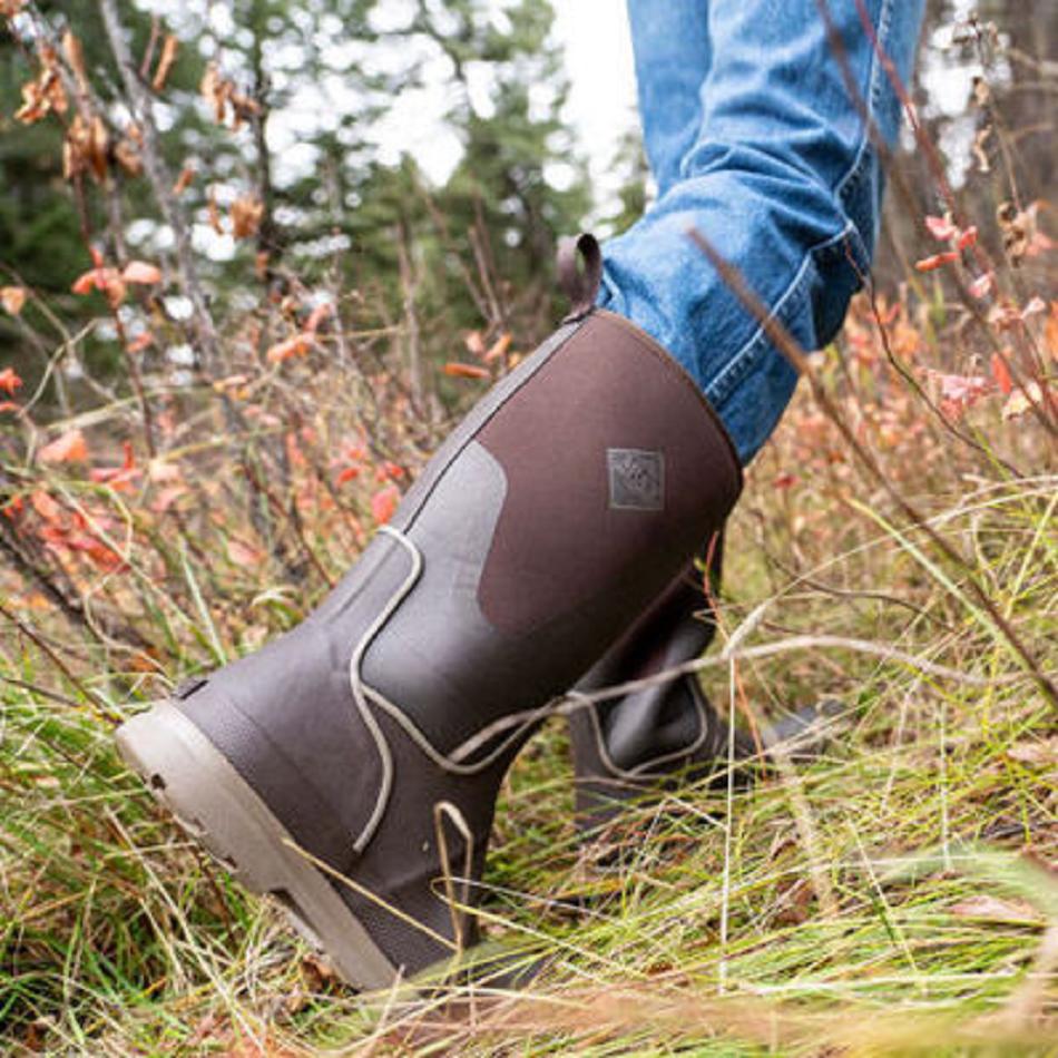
[request] What is the direct line distance between the boot pull tab @ x=579, y=276 and the boot outsole @ x=247, y=838?
1: 70.5 cm
2: 38.7 cm
3: 21.3 cm
[reply] 2
[request] Say the depth of the brown dried leaf @ x=996, y=909.
1: 24.1 cm
2: 36.0 cm
3: 53.8 cm
4: 80.3 cm
[reply] 4
[request] Can you tell how far the brown rubber boot @ x=447, y=648 is from the camera?
1: 99.1 cm
2: 175.0 cm
3: 56.1 cm
4: 309.2 cm
[reply] 1
[request] How far does the boot outsole @ x=247, y=838 lie from the point of view of this shot?
1: 198.0 cm
2: 95.0 cm
[reply] 2
[request] Depth of the boot pull tab @ x=579, y=276 from the viewer?
1: 51.9 cm
2: 102.9 cm
3: 404.2 cm
4: 203.9 cm
[reply] 2
[request] Distance of the surface at x=766, y=899 from the lens?
1: 93.4 cm
2: 414.2 cm
3: 196.7 cm
[reply] 1
[request] If I'm looking through this camera, how far away is the surface at x=562, y=532?
1: 100.4 cm
2: 28.0 cm
3: 53.0 cm
[reply] 1
[request] how far away is the surface at x=581, y=287 from the camera in this shot
1: 17.4 cm
2: 57.0 cm
3: 103.1 cm
4: 31.5 cm
[reply] 3
